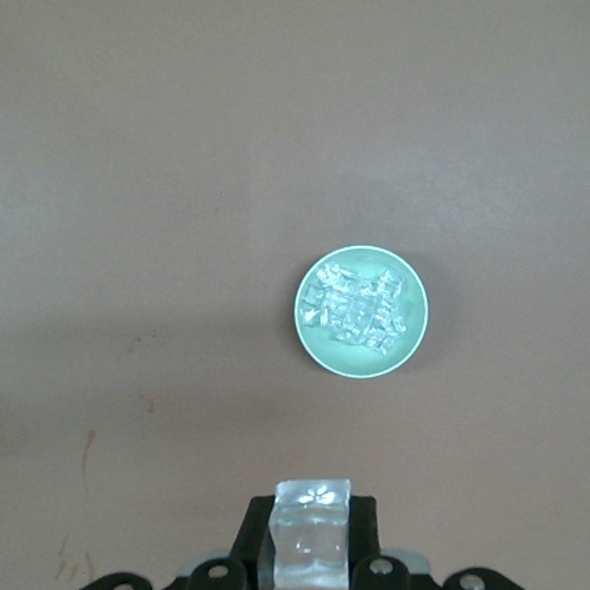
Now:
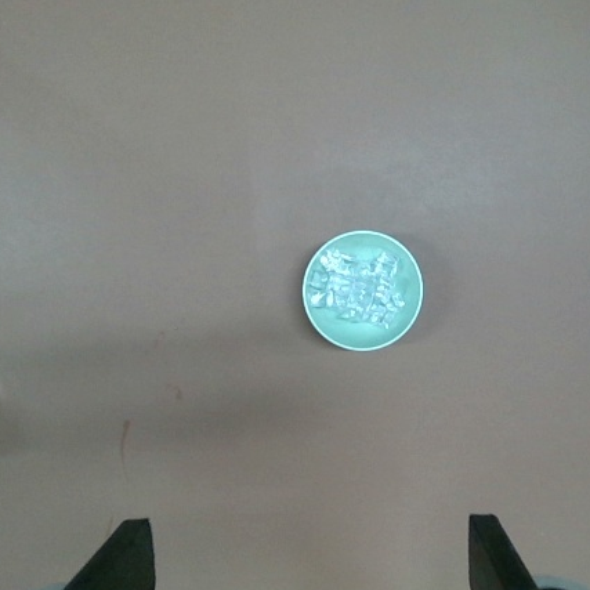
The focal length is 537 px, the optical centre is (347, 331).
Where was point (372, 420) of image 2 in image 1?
[360, 453]
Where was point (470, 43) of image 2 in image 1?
[501, 50]
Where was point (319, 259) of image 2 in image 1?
[316, 272]
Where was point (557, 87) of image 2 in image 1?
out of view
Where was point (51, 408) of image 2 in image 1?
[10, 410]
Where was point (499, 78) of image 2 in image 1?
[530, 90]
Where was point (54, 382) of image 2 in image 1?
[15, 382]
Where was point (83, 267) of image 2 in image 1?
[57, 259]
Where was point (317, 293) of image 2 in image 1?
[310, 310]
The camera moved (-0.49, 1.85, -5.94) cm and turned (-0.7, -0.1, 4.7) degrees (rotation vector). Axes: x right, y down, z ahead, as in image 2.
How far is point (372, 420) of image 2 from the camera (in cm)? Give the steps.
Same point in image 1: (360, 453)
Lens distortion: small
Without the rotation = (360, 453) rotated by (0.7, 0.1, -4.7) degrees = (371, 445)
Parallax in y = 445 − 420 = 25 px
Pixels from centre = 445 − 331 = 114 px
Depth = (focal length × move down − pixels from centre × move ahead) ÷ parallax = (537 × 1.85 − 114 × (-5.94)) ÷ 25 = (993.45 − (-677.16)) ÷ 25 = 1670.61 ÷ 25 = 66.8 cm
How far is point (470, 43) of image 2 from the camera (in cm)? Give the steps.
Same point in image 1: (501, 50)
Lens distortion: small
Without the rotation = (501, 50) rotated by (0.7, 0.1, -4.7) degrees = (479, 30)
Parallax in y = 30 − 43 = -13 px
Pixels from centre = 30 − 331 = -301 px
Depth = (focal length × move down − pixels from centre × move ahead) ÷ parallax = (537 × 1.85 − (-301) × (-5.94)) ÷ (-13) = (993.45 − 1787.94) ÷ (-13) = -794.49 ÷ (-13) = 61.1 cm
